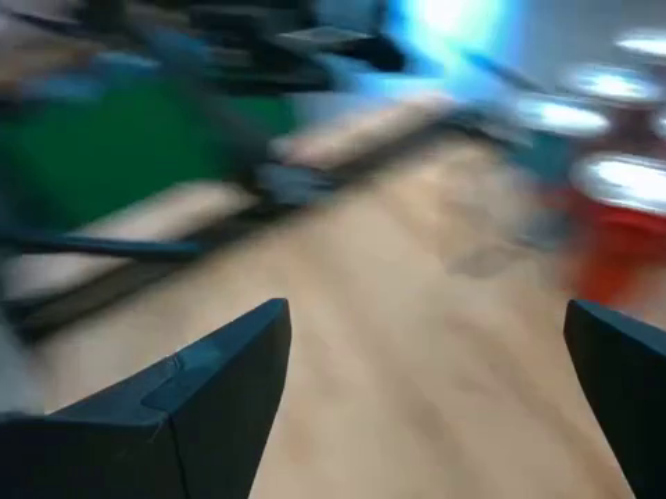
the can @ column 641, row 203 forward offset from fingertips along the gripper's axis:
7.3 inches
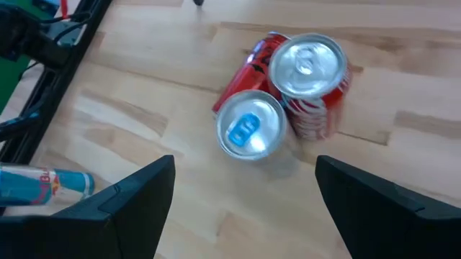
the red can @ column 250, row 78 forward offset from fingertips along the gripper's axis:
6.6 inches
